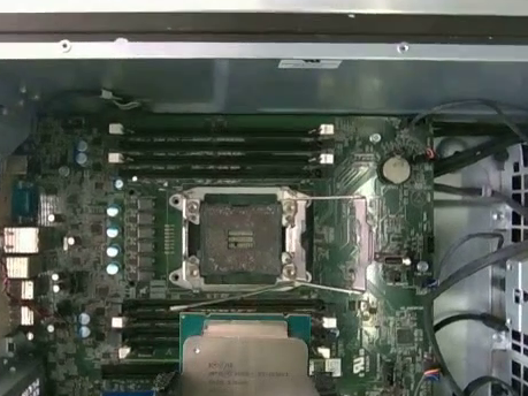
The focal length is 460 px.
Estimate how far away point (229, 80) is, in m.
0.254
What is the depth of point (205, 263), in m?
0.330
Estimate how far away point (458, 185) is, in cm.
35.2
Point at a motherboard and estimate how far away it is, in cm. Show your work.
Position in the image: (167, 216)
Edges: (8, 271), (431, 277)
Span in the image = √((431 - 8)² + (277 - 271)²) = 423 px
Actual span ≈ 29.9 cm
Depth = focal length · actual span / span in the image = 460 · 29.9 / 423 = 32.5 cm
